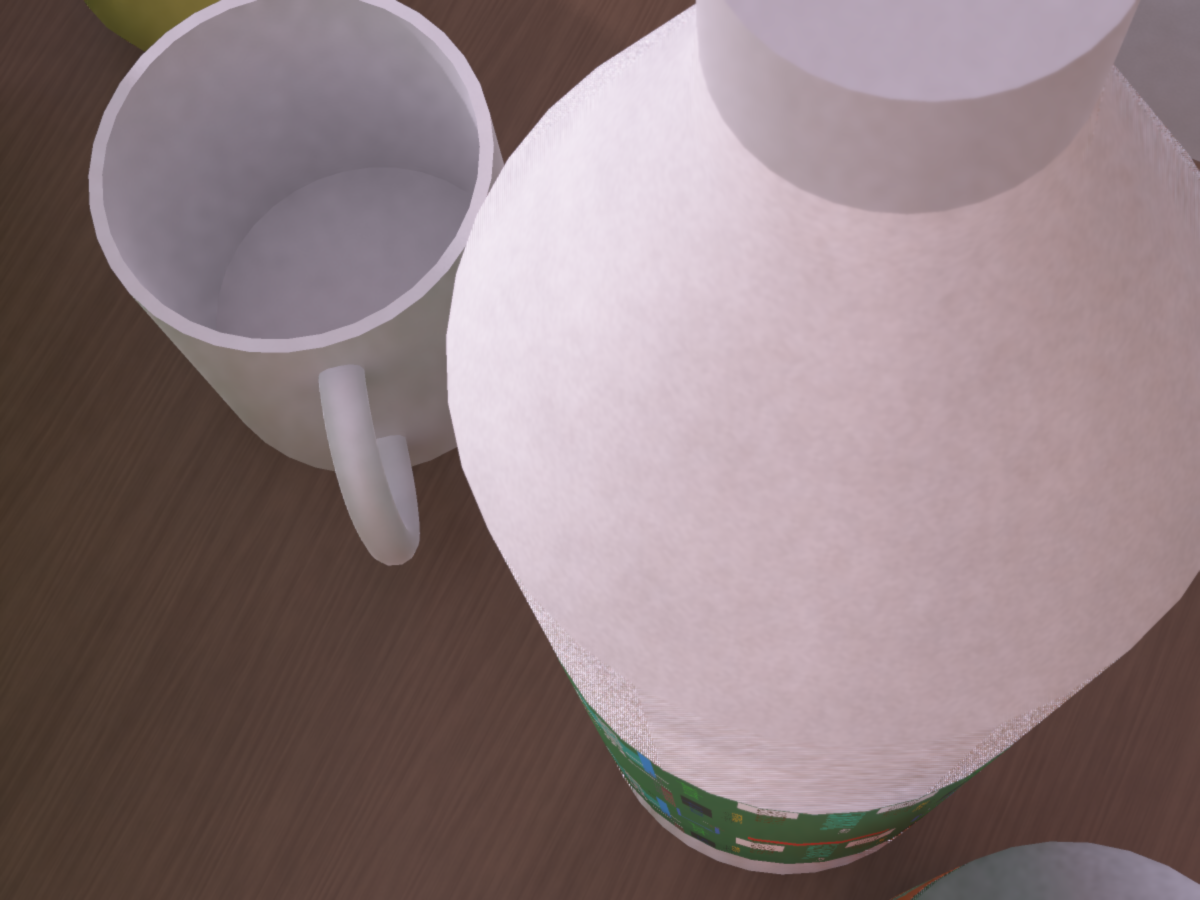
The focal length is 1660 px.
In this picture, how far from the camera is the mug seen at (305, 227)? Depth: 444 mm.
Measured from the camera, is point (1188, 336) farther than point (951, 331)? yes
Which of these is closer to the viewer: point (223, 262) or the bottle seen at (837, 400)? It looks like the bottle seen at (837, 400) is nearer.
